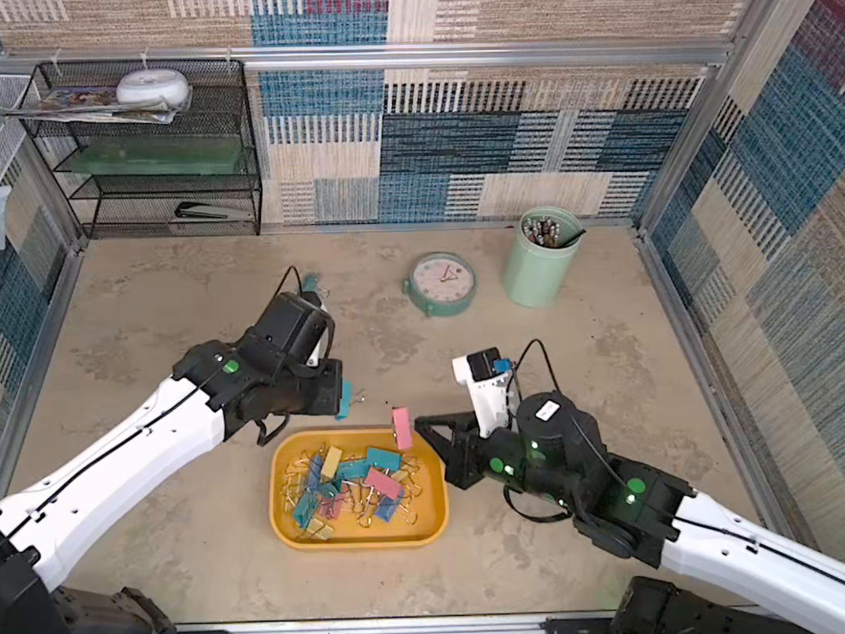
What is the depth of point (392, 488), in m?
0.862
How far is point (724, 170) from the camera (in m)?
1.018
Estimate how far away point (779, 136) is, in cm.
89.0
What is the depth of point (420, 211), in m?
1.258
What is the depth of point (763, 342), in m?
0.942
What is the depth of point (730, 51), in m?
0.953
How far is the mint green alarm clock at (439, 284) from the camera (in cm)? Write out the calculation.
Real size ≈ 13.6 cm
Endpoints: (402, 284), (476, 284)
Size in pixels = 476 - 402 = 74 px
Focal length ≈ 600 px
Depth = focal length × real size / size in pixels = 600 × 13.6 / 74 = 110.3 cm
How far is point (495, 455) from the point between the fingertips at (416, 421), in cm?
12.4
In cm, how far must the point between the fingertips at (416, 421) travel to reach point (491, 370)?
13.8
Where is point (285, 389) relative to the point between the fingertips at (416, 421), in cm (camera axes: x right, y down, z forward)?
-15.2, -6.0, -11.6
